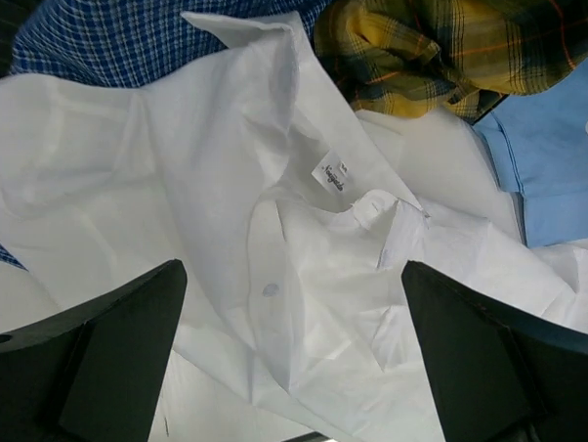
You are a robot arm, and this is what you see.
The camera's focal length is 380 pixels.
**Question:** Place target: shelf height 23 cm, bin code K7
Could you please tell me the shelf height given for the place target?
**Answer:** 23 cm

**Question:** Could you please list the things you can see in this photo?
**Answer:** I can see a white shirt, a blue checked cloth, a yellow plaid cloth, a light blue cloth and two dark gripper fingers.

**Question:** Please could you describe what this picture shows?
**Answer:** The picture shows a view from above of crumpled clothing on a pale surface, with the two dark fingers of a gripper reaching in from the lower edge.

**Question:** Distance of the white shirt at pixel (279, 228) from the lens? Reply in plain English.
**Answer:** It's roughly 9.5 inches from the lens.

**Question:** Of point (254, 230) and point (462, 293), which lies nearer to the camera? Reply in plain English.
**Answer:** It's point (462, 293).

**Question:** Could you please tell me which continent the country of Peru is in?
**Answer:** South America

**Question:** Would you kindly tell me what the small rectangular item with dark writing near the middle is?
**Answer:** It is a label sewn inside the collar of a garment.

